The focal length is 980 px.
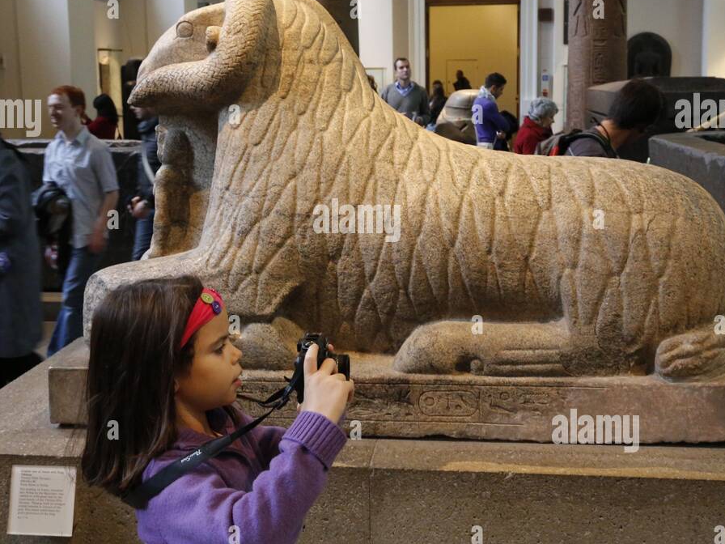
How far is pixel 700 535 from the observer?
245cm

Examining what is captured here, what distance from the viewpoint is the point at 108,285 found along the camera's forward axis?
2.76 m

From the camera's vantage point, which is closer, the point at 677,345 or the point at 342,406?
the point at 342,406

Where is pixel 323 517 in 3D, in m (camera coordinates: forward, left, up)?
(2.58, 0.10, -0.64)

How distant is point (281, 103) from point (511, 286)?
0.81 m

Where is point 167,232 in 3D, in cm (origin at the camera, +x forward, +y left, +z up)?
(304, 61, 12)

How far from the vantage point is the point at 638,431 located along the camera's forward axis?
104 inches

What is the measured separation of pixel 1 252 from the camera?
3.84 metres

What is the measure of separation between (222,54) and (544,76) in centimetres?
1488

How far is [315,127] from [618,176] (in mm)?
844

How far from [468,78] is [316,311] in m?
17.0

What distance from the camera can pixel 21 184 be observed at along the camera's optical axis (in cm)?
387

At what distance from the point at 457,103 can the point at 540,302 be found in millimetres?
5892

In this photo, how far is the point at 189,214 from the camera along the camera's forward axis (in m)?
3.06

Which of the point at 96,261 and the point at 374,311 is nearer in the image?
the point at 374,311

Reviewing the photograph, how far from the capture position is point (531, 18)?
16.9 meters

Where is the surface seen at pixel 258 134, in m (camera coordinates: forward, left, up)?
(2.71, 0.29, 0.38)

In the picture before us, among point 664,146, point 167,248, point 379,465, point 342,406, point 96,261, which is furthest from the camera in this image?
point 664,146

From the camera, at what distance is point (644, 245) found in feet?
8.52

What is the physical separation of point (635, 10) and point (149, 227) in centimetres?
1482

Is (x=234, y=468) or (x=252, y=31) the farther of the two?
(x=252, y=31)

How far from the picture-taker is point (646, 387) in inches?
103

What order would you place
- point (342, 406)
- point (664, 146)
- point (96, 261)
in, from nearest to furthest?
point (342, 406) < point (96, 261) < point (664, 146)
